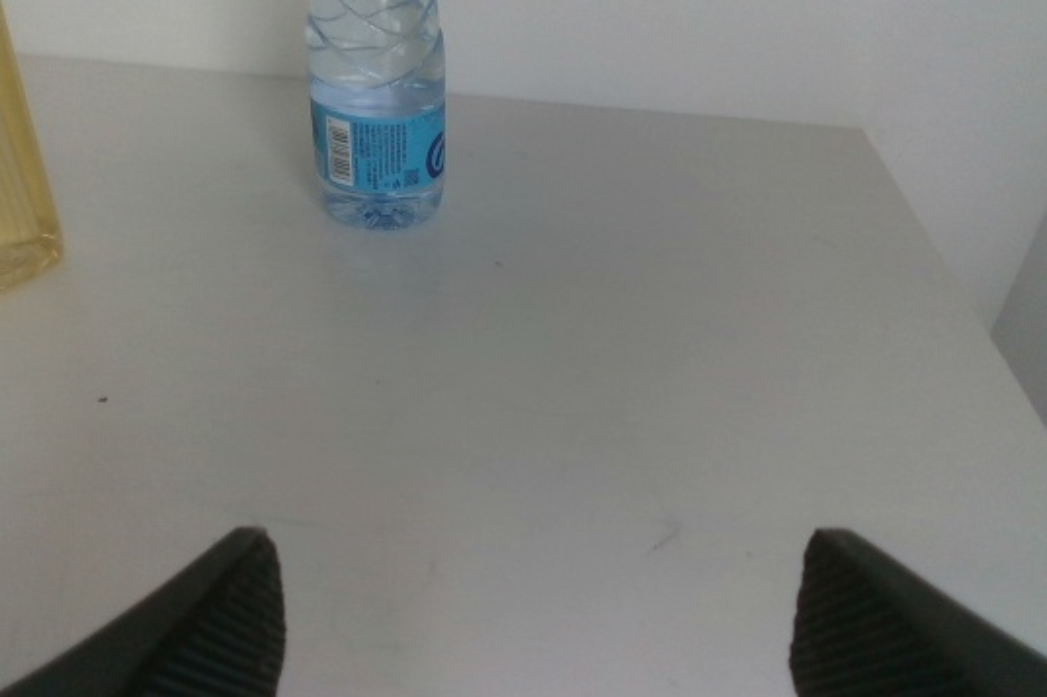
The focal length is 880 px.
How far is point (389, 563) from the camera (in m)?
0.28
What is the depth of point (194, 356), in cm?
36.5
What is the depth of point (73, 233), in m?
0.44
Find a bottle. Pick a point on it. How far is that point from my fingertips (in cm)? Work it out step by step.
Where the fingertips would meet: pixel (539, 593), depth ≈ 11.9 cm
Bottle: pixel (374, 38), depth ≈ 40.3 cm
Forward = object depth − fingertip depth = 40.3 − 11.9 = 28.4 cm
Right of the fingertips ≈ -5.8 cm
Down from the fingertips ≈ -17.7 cm
Total distance = √(forward² + right² + down²) = √(28.4² + (-5.8)² + (-17.7)²) = 34.0 cm
